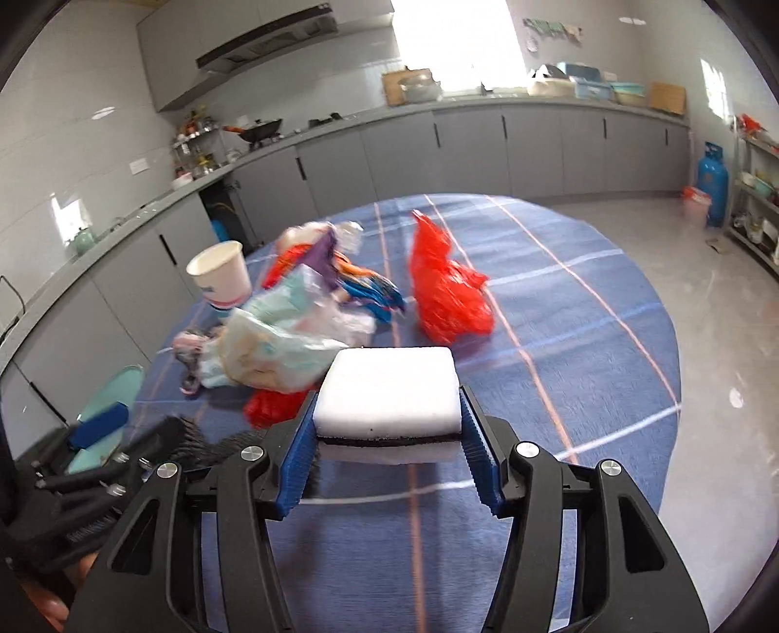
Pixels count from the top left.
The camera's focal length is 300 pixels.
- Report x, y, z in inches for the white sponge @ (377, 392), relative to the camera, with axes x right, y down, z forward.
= (-0.1, 1.1, 4.6)
